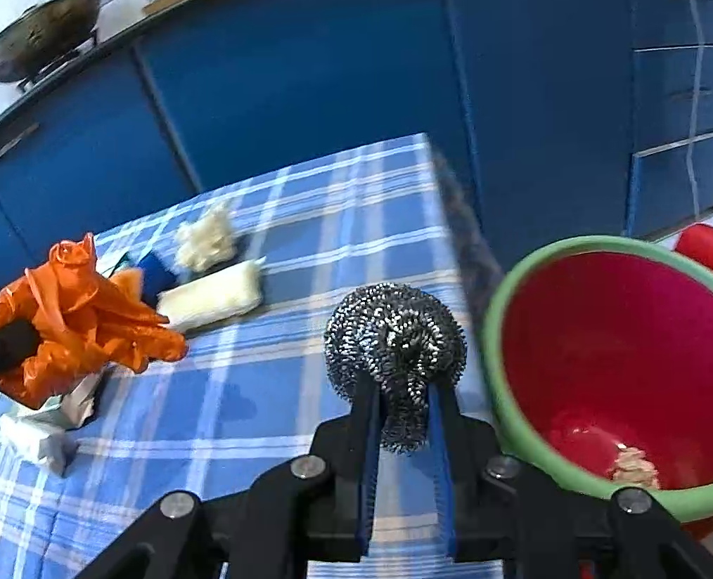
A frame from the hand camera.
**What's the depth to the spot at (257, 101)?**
601 mm

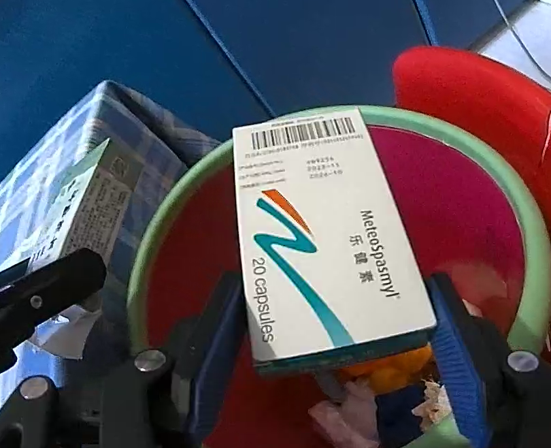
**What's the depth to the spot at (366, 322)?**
103 mm

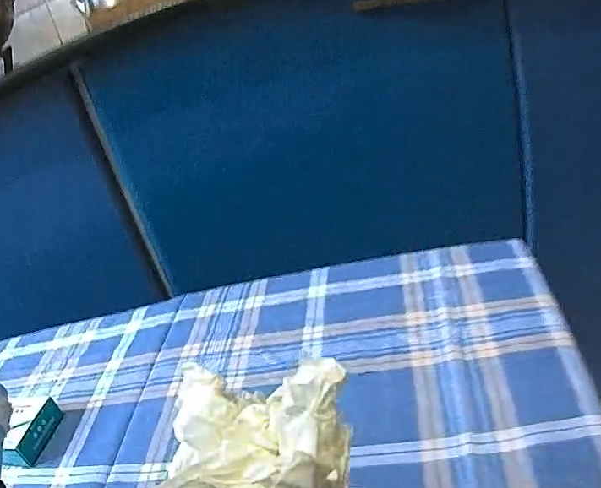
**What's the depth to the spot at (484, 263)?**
357 mm

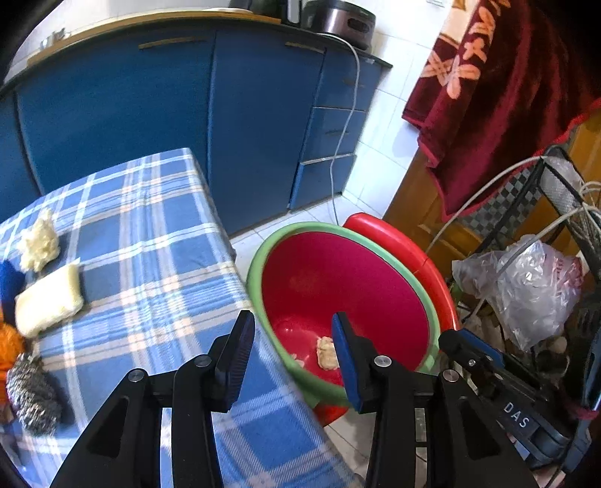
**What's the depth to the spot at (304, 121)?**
717 mm

